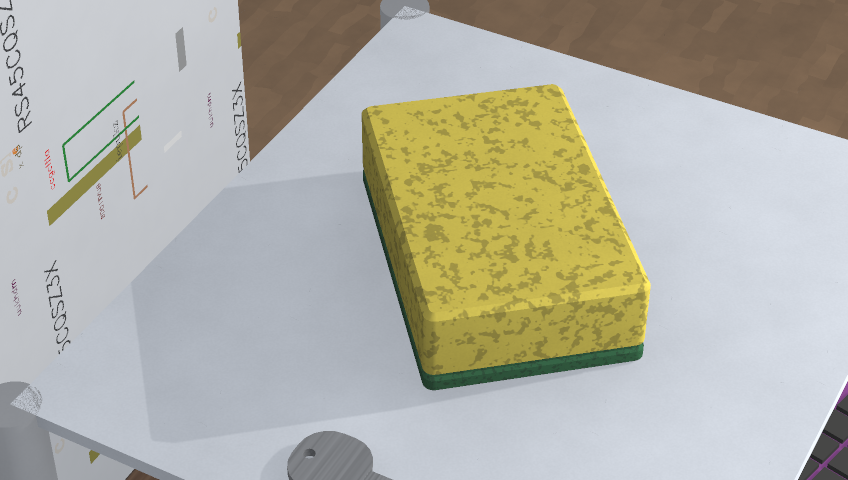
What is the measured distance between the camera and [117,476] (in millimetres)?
1164

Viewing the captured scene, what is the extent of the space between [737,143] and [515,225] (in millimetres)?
128

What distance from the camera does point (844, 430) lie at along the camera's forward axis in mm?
925

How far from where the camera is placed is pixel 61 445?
1.09m

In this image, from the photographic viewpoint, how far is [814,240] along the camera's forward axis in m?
0.63

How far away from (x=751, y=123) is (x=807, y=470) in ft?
0.93

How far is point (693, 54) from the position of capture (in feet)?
8.04

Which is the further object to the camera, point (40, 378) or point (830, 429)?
point (830, 429)

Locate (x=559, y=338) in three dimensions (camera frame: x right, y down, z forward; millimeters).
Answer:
(43, 31, 569)

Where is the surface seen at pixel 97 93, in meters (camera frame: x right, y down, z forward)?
(-0.182, -0.082, 1.001)

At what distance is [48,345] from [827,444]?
442 millimetres

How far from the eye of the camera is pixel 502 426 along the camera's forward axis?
1.843ft

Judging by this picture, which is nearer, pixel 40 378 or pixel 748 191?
pixel 40 378

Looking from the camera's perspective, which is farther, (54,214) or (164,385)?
(54,214)

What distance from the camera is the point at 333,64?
2.43 metres

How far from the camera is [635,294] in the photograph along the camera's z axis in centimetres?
56.3

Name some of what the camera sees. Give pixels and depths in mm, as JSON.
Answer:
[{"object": "sponge", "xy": [501, 237], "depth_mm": 580}]

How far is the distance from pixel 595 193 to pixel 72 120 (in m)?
0.47
